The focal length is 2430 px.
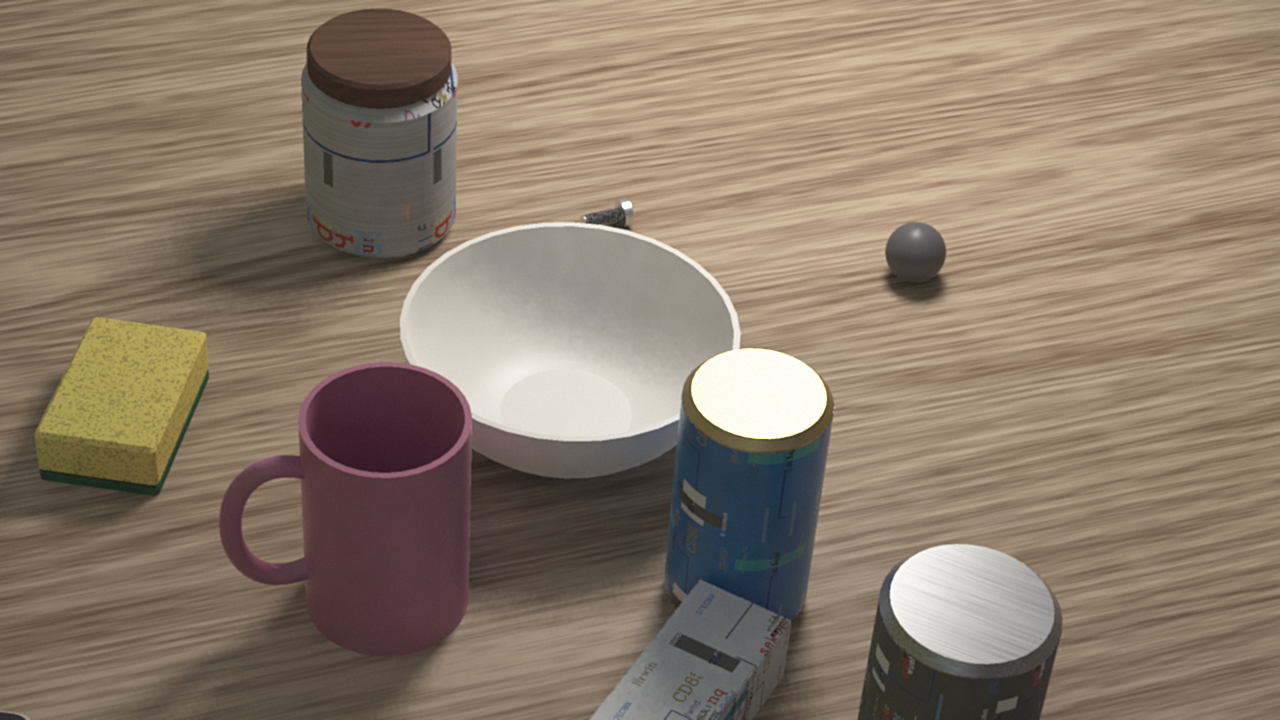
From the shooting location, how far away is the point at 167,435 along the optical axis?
1150 millimetres

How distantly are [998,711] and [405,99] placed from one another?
46.1cm

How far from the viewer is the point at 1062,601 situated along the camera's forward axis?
1.133 metres

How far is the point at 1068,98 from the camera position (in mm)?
1452

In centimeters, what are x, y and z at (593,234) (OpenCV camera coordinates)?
(-2.4, -6.4, 123.2)

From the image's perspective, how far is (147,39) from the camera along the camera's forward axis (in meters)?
1.442

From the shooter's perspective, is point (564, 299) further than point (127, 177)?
No

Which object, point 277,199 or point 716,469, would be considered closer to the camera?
point 716,469

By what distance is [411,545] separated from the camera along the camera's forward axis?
3.414 ft

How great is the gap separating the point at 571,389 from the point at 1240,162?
1.469ft

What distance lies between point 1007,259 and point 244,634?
1.582 ft

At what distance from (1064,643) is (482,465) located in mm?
290

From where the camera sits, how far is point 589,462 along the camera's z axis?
1124 mm

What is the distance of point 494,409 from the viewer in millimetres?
1204

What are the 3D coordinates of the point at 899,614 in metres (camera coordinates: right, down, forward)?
(0.103, 0.101, 0.968)

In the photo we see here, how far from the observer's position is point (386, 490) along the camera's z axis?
1.016 metres

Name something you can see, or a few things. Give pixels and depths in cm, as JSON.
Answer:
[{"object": "can", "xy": [749, 479], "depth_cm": 103.5}, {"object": "ball", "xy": [915, 252], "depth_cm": 128.6}]
